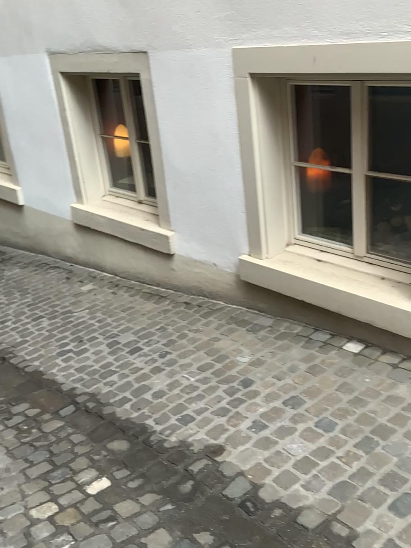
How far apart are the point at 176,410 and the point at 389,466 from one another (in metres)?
1.02

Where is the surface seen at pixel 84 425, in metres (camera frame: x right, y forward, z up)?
(-0.56, 2.98, -0.70)

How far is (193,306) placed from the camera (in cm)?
412

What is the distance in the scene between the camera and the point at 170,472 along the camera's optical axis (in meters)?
2.52

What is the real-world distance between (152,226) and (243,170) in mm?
1212

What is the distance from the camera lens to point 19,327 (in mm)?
4393

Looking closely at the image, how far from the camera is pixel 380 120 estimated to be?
341 centimetres

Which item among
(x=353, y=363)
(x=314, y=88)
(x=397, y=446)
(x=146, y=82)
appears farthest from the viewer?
(x=146, y=82)

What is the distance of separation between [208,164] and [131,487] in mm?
2053

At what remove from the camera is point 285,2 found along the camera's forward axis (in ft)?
9.67

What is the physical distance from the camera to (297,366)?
3133 mm

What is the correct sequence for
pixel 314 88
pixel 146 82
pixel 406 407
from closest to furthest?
pixel 406 407, pixel 314 88, pixel 146 82

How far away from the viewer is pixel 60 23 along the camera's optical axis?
472cm

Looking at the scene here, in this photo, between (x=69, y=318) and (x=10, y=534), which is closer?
(x=10, y=534)

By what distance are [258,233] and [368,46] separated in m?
1.29

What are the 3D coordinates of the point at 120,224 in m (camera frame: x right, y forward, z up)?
(-0.67, 4.95, 0.39)

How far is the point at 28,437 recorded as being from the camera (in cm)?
296

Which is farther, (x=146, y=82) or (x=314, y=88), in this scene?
(x=146, y=82)

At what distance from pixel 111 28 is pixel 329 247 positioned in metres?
2.06

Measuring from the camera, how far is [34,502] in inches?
96.8

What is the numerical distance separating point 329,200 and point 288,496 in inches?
87.3

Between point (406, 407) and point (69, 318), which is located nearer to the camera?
point (406, 407)

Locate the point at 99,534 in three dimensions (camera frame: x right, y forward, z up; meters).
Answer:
(-0.37, 2.23, -0.90)
